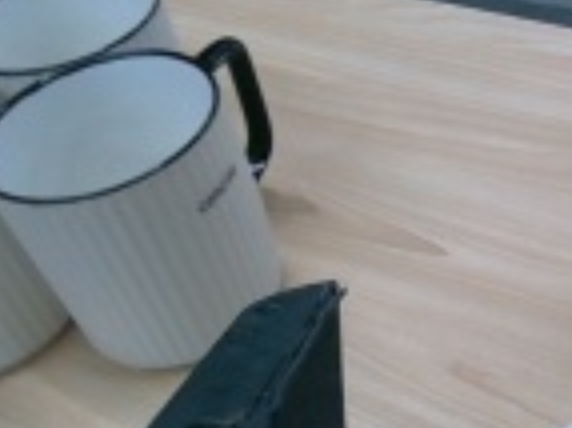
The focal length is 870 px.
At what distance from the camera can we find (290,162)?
0.453 meters

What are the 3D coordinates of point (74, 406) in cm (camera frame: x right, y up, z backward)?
(-8.0, -7.6, -36.6)

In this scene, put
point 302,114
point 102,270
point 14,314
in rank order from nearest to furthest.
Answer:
1. point 102,270
2. point 14,314
3. point 302,114

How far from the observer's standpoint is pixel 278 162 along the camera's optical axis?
455mm

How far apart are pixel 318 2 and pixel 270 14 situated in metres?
0.031

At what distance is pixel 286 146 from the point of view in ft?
1.520

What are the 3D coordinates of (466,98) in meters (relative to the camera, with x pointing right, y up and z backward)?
(0.096, 0.062, -0.458)

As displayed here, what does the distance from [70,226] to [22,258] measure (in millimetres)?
63

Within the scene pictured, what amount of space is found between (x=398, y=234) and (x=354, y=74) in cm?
13.9

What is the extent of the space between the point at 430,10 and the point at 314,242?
0.205m

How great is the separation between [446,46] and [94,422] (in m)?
0.281

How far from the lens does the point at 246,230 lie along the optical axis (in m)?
0.345

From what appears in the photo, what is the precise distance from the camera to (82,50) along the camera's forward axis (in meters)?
0.443

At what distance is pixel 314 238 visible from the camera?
405 millimetres

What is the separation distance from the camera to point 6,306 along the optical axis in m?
0.369

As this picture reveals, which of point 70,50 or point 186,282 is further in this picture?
point 70,50

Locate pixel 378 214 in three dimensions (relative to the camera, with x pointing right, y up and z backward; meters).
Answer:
(0.044, 0.000, -0.407)

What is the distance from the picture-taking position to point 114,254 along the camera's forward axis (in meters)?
0.319

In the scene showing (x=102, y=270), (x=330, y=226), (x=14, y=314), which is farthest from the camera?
(x=330, y=226)

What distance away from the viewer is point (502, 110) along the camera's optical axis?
443mm

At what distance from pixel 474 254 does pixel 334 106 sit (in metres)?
0.142
